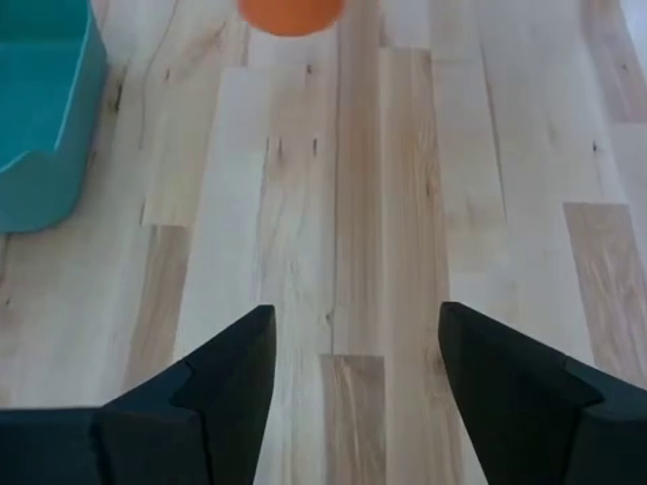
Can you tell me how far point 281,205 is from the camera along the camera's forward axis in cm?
31.3

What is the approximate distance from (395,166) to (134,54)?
24.4 centimetres

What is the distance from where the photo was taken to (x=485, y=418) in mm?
83

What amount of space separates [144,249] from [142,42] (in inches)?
7.90

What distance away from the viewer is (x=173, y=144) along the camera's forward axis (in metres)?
0.33

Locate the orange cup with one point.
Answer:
(290, 11)

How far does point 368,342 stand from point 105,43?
0.34 meters

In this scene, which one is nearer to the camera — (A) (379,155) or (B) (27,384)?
(B) (27,384)

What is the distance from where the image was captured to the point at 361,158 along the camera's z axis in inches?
13.05

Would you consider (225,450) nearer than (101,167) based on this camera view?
Yes

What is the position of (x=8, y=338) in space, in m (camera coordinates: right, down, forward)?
(-0.200, 0.061, 0.271)

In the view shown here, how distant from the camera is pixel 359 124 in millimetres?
344

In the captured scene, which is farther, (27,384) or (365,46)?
(365,46)

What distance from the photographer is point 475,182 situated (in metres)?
0.33

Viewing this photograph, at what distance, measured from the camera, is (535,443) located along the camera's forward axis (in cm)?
6.7

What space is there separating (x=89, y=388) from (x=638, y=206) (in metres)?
0.39

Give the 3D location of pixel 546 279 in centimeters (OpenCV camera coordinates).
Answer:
(15.0, 2.5, 29.5)

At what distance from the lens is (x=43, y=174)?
0.845 ft
